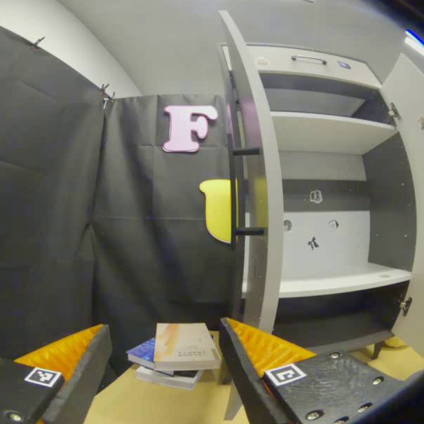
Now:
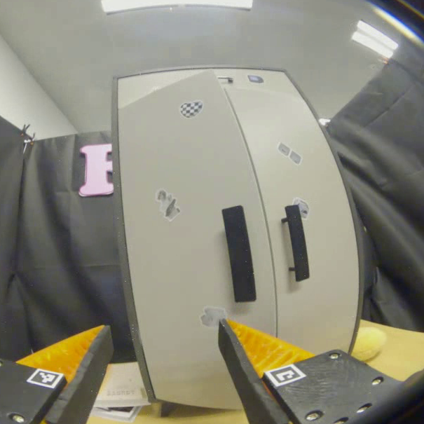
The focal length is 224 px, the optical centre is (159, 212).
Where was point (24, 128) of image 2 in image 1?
[103, 87]
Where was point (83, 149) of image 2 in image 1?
[167, 109]
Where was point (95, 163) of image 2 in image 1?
[179, 122]
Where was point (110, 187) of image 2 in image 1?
[194, 145]
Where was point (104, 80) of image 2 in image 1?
[176, 47]
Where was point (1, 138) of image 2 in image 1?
[82, 93]
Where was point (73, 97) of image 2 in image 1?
[144, 61]
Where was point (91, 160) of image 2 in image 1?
[175, 119]
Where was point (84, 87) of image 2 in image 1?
[155, 52]
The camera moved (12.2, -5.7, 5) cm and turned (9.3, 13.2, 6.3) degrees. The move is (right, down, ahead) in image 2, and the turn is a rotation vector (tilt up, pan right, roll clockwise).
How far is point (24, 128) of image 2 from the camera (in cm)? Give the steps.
In image 1: (103, 87)
Lens distortion: too large to triangulate
Depth by eye ≈ 107.0 cm
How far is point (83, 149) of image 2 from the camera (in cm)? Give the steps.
In image 1: (167, 109)
Lens distortion: too large to triangulate
Depth by eye ≈ 102.0 cm
